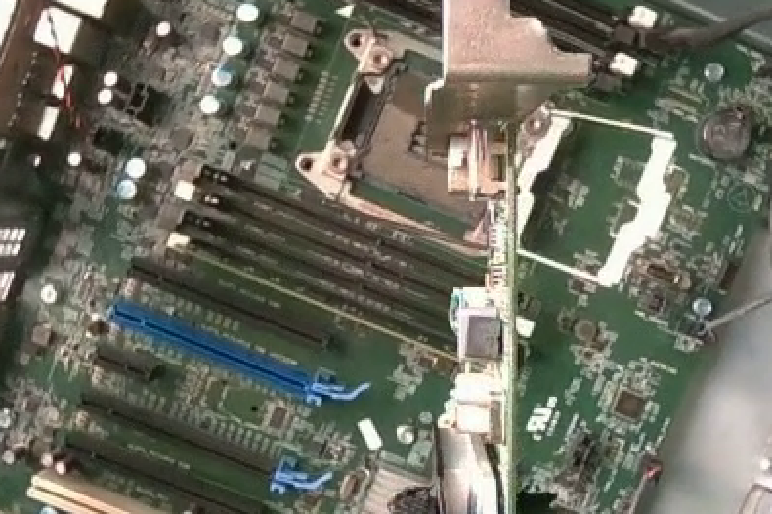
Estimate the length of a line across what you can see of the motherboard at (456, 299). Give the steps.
Physical size ≈ 28.5 cm
Edge pixels: (62, 178), (692, 372)
Size in pixels = √((692 − 62)² + (372 − 178)²) = 659 px
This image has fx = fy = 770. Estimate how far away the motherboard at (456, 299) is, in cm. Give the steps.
Distance = focal length × physical size ÷ size in pixels = 770 × 28.5 ÷ 659 = 33.3 cm
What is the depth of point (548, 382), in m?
0.337
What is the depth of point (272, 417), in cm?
33.4
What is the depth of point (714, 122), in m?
0.325
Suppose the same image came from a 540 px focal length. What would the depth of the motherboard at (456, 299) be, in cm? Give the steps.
Distance = focal length × physical size ÷ size in pixels = 540 × 28.5 ÷ 659 = 23.4 cm
